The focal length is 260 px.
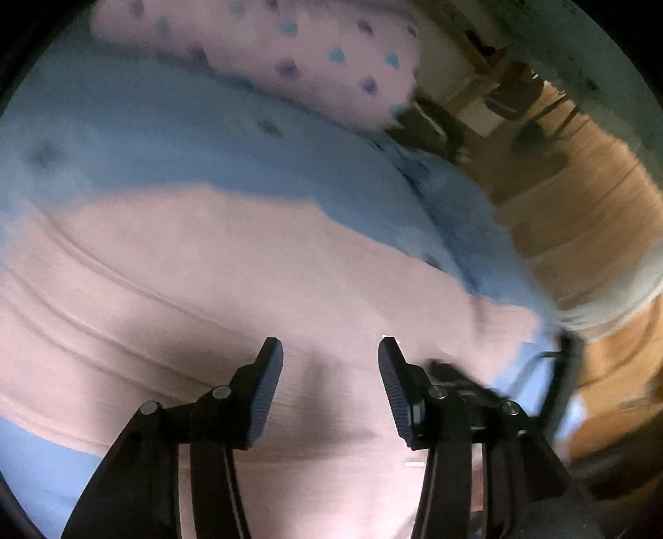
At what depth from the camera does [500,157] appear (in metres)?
0.794

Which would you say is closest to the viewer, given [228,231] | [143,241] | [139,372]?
[139,372]

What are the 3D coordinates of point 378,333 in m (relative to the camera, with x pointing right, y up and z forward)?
(0.052, -0.061, 0.275)

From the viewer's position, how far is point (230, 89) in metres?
0.382

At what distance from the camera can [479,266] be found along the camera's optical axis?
51.3 cm

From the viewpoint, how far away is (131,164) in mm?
184

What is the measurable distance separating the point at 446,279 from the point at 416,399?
1.321 ft

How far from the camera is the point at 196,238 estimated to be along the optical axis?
20.1 cm

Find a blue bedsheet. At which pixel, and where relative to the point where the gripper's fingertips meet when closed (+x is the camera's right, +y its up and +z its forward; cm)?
(166, 137), offset (-20.3, 20.8, 9.7)

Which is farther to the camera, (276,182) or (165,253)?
(276,182)

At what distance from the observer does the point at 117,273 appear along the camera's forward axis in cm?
14.2

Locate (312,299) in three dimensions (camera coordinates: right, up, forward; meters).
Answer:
(-0.019, -0.021, 0.247)

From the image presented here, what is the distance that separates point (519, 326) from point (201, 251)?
647 millimetres

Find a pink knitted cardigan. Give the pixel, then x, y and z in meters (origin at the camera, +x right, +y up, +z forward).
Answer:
(207, 270), at (-0.103, 0.007, 0.195)

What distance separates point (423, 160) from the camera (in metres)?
0.659

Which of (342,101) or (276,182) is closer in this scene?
(276,182)

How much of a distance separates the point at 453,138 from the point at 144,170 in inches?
45.89

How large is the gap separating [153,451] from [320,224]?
293mm

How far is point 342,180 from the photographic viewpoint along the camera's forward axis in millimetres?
414
